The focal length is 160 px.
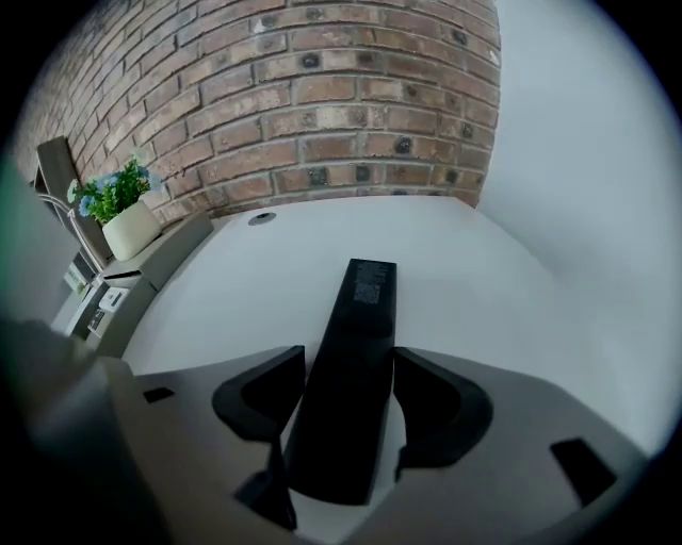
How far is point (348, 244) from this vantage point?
216 millimetres

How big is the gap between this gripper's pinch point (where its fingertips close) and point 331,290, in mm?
63

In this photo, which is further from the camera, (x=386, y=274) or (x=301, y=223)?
(x=301, y=223)

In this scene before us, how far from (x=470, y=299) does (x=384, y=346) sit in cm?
11.3

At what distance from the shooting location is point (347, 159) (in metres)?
0.298

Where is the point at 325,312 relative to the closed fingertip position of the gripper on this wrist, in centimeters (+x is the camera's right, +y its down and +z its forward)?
(-0.9, -1.7, 3.4)

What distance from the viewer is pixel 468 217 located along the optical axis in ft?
0.915

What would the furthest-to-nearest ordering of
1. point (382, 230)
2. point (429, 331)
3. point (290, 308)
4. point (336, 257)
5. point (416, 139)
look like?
point (416, 139) → point (382, 230) → point (336, 257) → point (290, 308) → point (429, 331)

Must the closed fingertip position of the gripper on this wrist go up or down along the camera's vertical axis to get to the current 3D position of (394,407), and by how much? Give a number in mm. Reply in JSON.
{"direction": "down", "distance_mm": 32}

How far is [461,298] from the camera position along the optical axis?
0.466 feet

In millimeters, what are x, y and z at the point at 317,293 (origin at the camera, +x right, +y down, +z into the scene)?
(-27, 21, 157)

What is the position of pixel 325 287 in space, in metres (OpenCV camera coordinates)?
(-0.019, 0.016, 0.162)

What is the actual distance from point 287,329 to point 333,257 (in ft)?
0.335

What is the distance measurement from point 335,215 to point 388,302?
212 millimetres

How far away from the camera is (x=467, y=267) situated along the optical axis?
173 millimetres

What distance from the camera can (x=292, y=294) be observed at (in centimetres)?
15.7

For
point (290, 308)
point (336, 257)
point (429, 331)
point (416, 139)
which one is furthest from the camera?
point (416, 139)

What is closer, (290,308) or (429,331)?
(429,331)

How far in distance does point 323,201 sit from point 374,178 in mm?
127

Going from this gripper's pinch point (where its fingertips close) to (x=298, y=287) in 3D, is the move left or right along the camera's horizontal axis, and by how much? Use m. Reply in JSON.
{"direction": "left", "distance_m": 0.040}

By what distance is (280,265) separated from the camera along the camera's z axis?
0.626ft

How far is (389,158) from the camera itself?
0.985 feet

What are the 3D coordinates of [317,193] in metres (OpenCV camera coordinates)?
(-0.062, -0.179, 0.343)

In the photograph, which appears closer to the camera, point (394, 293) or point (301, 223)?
point (394, 293)

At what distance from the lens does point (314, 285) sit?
0.540 feet

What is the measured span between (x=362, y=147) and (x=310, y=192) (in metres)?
0.149

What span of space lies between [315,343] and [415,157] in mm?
402
